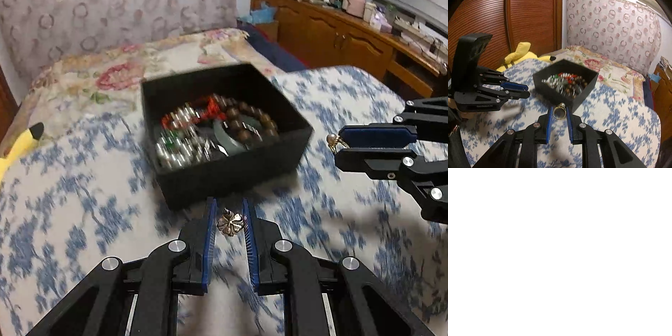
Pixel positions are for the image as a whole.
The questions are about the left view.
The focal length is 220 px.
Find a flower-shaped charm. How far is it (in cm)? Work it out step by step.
Pixel: (230, 223)
Edge pixels: (224, 234), (237, 212)
Span in pixels = sqrt((237 - 224)^2 + (234 - 212)^2) = 26 px
Actual span ≈ 1.5 cm
Distance = focal length * actual span / span in pixels = 220 * 1.5 / 26 = 12.7 cm
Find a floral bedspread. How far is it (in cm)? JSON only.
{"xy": [62, 206], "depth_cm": 16.7}
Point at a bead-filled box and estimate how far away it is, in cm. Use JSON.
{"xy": [224, 128], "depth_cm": 21.0}
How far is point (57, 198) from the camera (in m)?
0.17
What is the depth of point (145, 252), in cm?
15.0
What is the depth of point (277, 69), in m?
0.94
